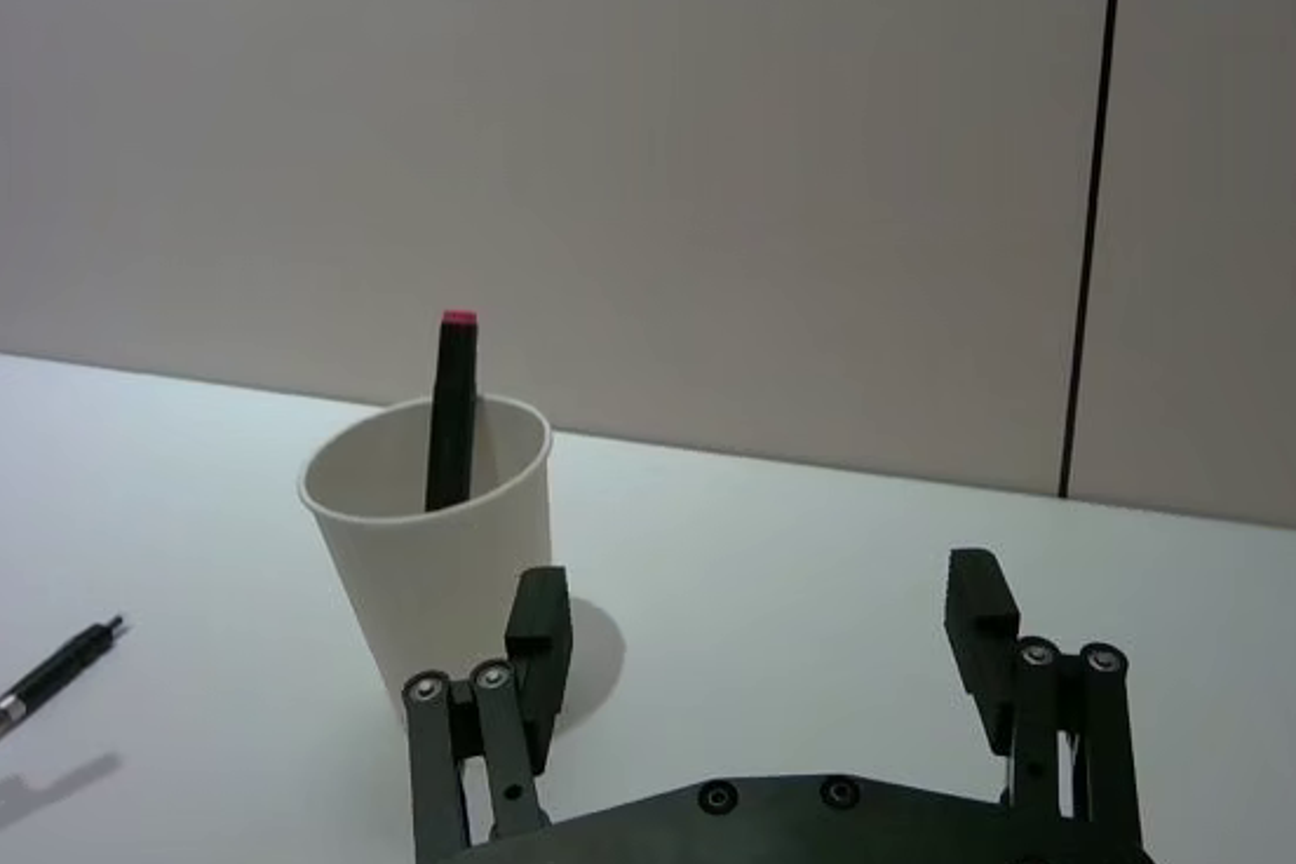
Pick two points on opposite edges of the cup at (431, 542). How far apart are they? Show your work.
True size ≈ 7.6 cm
Edge pixels: (342, 582), (548, 491)
Size in pixels = √((548 - 342)² + (582 - 491)²) = 225 px
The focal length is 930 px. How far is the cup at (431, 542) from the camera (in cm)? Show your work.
Depth = focal length × true size / size in pixels = 930 × 7.6 / 225 = 31.4 cm
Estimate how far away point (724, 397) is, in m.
0.531
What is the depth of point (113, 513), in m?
0.507
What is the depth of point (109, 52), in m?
0.561
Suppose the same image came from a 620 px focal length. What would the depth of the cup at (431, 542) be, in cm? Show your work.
Depth = focal length × true size / size in pixels = 620 × 7.6 / 225 = 20.9 cm
